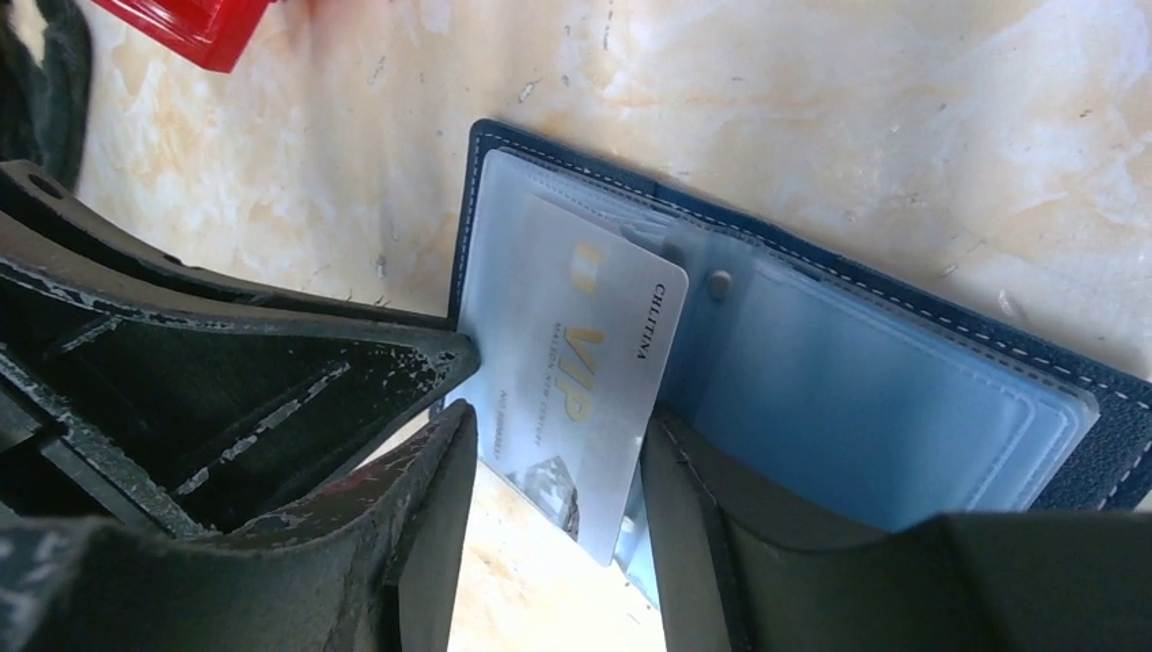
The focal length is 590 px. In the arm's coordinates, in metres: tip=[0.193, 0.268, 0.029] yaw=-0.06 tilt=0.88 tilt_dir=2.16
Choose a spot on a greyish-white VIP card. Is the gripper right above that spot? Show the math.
Greyish-white VIP card: pixel (573, 298)
Spot straight below the gripper: (570, 406)
Error right in the picture ≈ 0.002 m
Error up in the picture ≈ 0.029 m
Picture right, in the arm's axes = (cos(yaw), sin(yaw)) = (cos(-0.06), sin(-0.06)) = (0.998, -0.060)
Picture up, in the arm's axes = (-sin(yaw), cos(yaw)) = (0.060, 0.998)
Move = error right × picture right + error up × picture up = 0.002 × (0.998, -0.060) + 0.029 × (0.060, 0.998) = (0.004, 0.029) m
Target = tip + move = (0.193, 0.268) + (0.004, 0.029) = (0.197, 0.297) m
Distance to move = √(0.004² + 0.029²) = 0.029 m
Lined up (within 0.02 m)? 0.029 ≥ 0.02, so no
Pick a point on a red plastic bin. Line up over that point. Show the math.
Red plastic bin: pixel (201, 27)
Spot straight below the gripper: (570, 406)
Error right in the picture ≈ -0.117 m
Error up in the picture ≈ 0.103 m
Picture right, in the arm's axes = (cos(yaw), sin(yaw)) = (cos(-0.06), sin(-0.06)) = (0.998, -0.060)
Picture up, in the arm's axes = (-sin(yaw), cos(yaw)) = (0.060, 0.998)
Move = error right × picture right + error up × picture up = -0.117 × (0.998, -0.060) + 0.103 × (0.060, 0.998) = (-0.111, 0.110) m
Target = tip + move = (0.193, 0.268) + (-0.111, 0.110) = (0.082, 0.378) m
Distance to move = √((-0.111)² + 0.110²) = 0.156 m
Lined up before the move (within 0.02 m)? 0.156 ≥ 0.02, so no
